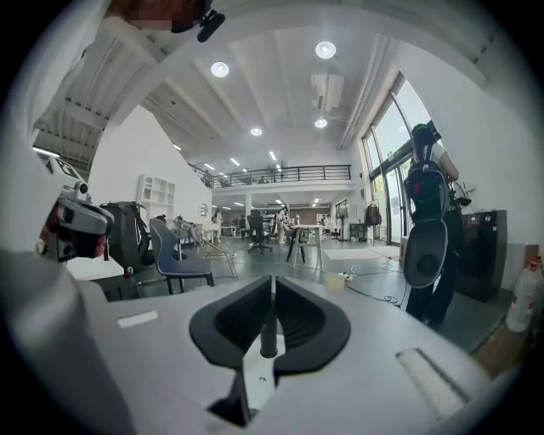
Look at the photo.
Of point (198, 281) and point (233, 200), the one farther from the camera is point (233, 200).
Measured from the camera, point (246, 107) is 4.67 m away.
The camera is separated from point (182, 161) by 3.40 m.
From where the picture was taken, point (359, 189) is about 4.95 m away.
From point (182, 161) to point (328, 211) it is 7.68 m.
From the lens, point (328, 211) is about 7.55 m away.
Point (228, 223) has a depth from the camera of 7.02 m.
